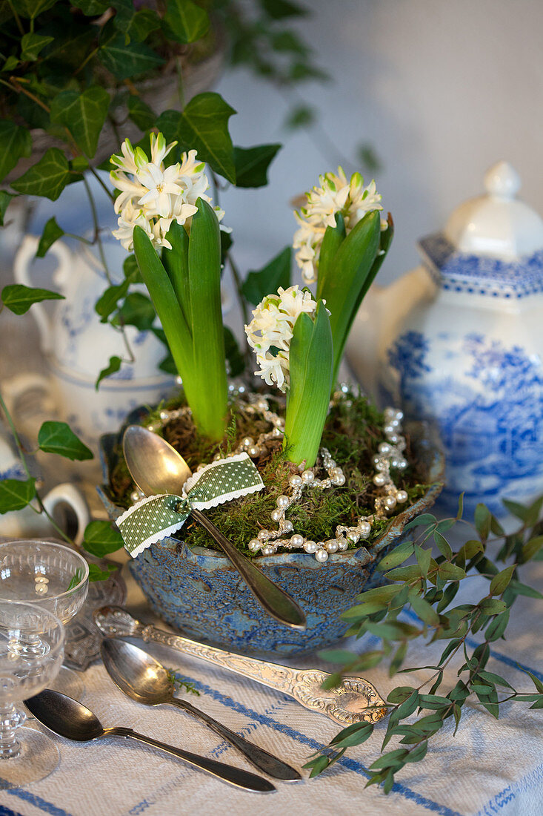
- Estimate, in the real 3D scene, the distance from the ornate silver spoon seen at <262, 672> to the green polka dot ribbon seen at <194, 497>. Report lengths in meters.
- About 0.106m.
- Distance to pixel <475, 73> exceeds distance to the pearl necklace seen at <312, 479> by how much in meters?
- About 0.371m.
- How far apart are the white ceramic teapot seen at <86, 345> and the tarnished spoon seen at <93, 728> in real space, point to point in meters?
- About 0.279m.
- What is the direct line distance between the textured pottery bowl seen at <299, 574> and the pearl necklace seen at <312, 479> in meters?
- About 0.054m.
- what is distance of the white ceramic teapot seen at <86, 345> to the camera
Report lengths in meters.
- About 0.731m.
- From the camera, how far is the ornate silver spoon seen at <262, 672> in meters?
- About 0.583m.
- I'd like to know the distance between pixel <475, 73> and pixel <107, 403>. Report lengths in meters.
- About 0.467m.
- What distance is the textured pottery bowl seen at <299, 574> from the camera at in meters?
- About 0.548m.
